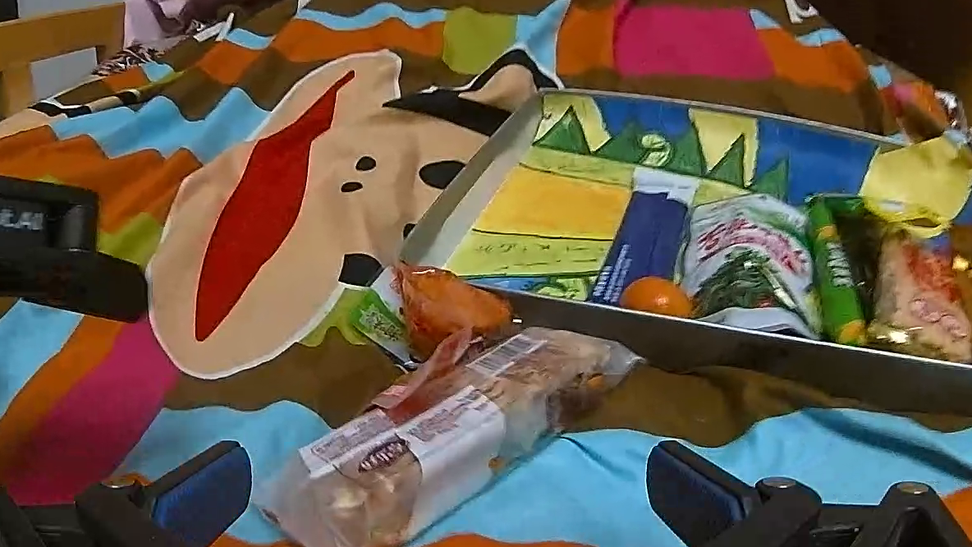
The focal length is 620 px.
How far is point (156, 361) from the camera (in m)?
0.261
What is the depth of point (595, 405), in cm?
23.6
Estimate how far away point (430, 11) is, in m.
0.538
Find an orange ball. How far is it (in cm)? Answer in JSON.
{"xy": [648, 293], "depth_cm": 26.8}
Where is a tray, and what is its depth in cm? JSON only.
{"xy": [882, 379], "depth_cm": 21.2}
